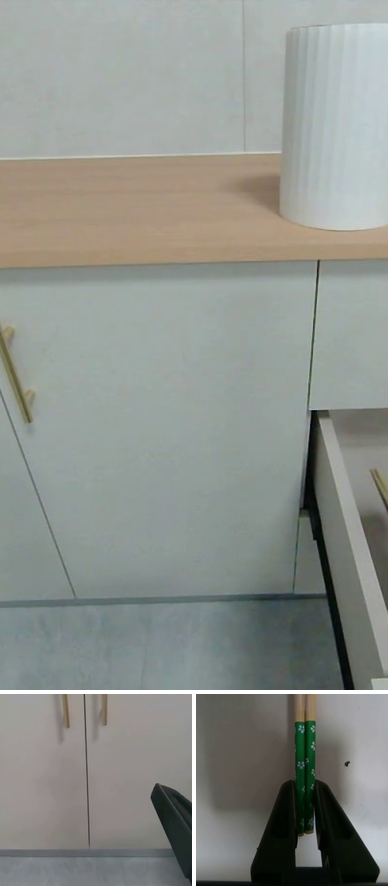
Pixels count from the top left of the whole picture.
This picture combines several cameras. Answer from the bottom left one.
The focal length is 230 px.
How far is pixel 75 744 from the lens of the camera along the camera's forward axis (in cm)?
56.8

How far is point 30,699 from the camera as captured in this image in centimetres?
49.2

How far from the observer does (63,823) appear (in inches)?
28.61

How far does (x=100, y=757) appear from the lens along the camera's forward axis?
596mm

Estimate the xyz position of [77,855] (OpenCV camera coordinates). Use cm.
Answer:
(-7.6, 26.4, 88.9)

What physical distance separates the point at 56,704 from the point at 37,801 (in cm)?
29.3

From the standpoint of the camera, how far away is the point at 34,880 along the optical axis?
80.5 cm

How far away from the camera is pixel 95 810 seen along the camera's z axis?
703 millimetres

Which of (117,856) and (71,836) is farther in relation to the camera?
(117,856)

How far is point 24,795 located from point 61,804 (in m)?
0.12

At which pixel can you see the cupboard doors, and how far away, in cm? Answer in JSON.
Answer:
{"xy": [34, 766], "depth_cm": 59.0}

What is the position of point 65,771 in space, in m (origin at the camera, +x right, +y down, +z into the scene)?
(-0.086, -0.050, 0.611)

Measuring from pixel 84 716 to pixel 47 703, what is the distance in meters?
0.09

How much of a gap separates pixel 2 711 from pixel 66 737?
0.537 feet

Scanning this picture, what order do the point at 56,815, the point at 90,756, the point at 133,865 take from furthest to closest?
the point at 133,865
the point at 56,815
the point at 90,756

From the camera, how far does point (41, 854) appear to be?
880 mm

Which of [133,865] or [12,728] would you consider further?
[133,865]

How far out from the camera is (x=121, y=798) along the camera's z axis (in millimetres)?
683
